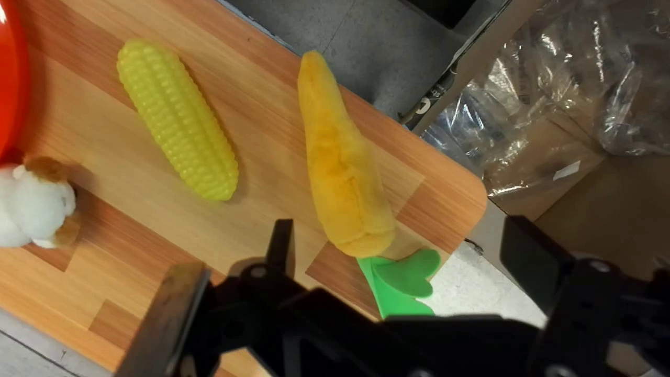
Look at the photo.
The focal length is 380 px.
> What's the minimum gripper opening that fits around the corn near (166, 96), in centimetres? Digits only.
3.2
> wondering how long the corn near (166, 96) is
I need it in centimetres. Digits only.
9.2
> depth of the corn near (166, 96)
I need it in centimetres. Digits only.
18.9
